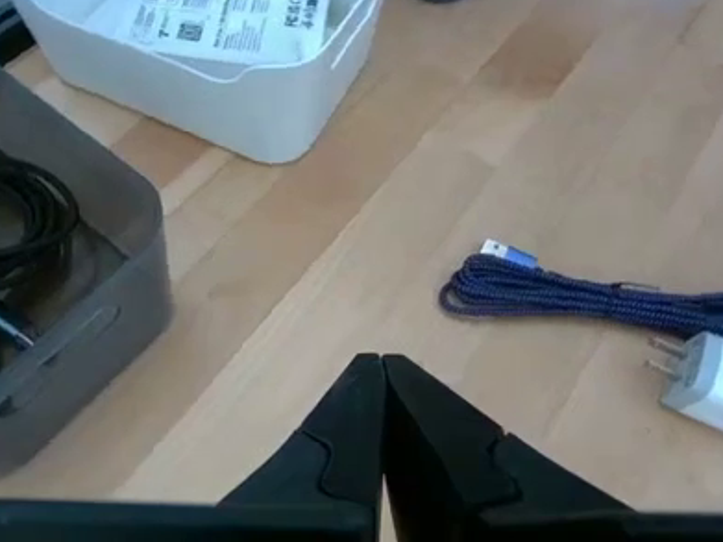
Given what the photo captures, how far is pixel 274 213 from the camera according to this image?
32.5 centimetres

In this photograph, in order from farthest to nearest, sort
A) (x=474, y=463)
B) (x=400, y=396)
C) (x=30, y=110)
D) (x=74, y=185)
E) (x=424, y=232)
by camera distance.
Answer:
(x=424, y=232)
(x=74, y=185)
(x=30, y=110)
(x=400, y=396)
(x=474, y=463)

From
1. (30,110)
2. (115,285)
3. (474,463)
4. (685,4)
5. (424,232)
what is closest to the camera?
(474,463)

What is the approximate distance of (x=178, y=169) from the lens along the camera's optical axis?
33.2 centimetres

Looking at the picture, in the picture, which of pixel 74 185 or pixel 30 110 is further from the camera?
pixel 74 185

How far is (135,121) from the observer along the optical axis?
34.6cm

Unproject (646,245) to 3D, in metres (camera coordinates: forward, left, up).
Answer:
(0.342, -0.155, 0.014)

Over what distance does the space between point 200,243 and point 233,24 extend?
0.130m

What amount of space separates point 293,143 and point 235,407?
14.6cm

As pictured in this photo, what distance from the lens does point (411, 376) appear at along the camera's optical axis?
96mm

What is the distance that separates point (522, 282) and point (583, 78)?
0.173 metres

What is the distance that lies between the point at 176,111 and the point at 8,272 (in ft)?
0.417

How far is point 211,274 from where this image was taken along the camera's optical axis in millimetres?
301

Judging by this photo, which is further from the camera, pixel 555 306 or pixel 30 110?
pixel 555 306

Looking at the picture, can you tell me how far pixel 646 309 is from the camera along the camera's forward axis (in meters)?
0.309

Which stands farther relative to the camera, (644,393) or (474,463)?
(644,393)

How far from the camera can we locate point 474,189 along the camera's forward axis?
1.142ft

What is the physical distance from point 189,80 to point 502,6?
0.244 m

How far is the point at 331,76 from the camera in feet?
1.036

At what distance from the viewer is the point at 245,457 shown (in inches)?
10.21

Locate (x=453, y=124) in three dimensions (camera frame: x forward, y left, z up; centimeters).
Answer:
(37.1, -5.5, 8.9)

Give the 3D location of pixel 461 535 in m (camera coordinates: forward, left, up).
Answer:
(0.061, -0.010, -0.027)

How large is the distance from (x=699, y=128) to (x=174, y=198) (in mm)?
323
